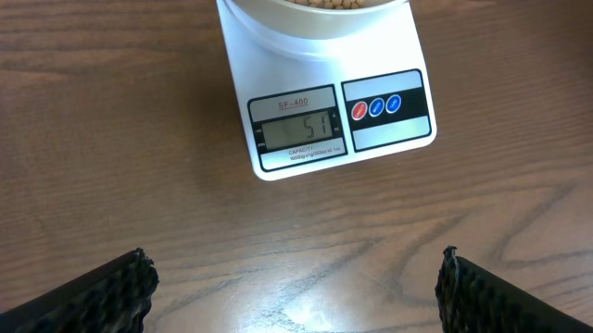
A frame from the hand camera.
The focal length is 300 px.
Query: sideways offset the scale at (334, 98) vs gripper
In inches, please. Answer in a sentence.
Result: The sideways correction needed to align the end effector with the scale at (334, 98) is 1.1 in to the right.
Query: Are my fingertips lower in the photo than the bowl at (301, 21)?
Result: Yes.
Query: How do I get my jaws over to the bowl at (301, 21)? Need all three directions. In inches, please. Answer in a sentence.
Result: In gripper coordinates, the offset from the fingertips to the bowl at (301, 21) is 0.1 in to the right, 2.8 in up and 4.4 in forward.
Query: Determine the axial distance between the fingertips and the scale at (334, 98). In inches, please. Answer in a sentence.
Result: Depth-wise, along the approach, the scale at (334, 98) lies in front of the fingers by 6.2 in.
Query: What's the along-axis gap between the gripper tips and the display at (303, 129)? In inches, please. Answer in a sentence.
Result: To be level with the display at (303, 129), the gripper must still advance 5.7 in.
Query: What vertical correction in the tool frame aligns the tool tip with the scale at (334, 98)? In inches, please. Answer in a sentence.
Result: In the end effector frame, the vertical misalignment between the approach axis and the scale at (334, 98) is 0.7 in up.
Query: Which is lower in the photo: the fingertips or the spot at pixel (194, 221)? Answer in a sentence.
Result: The fingertips are lower in the photo.
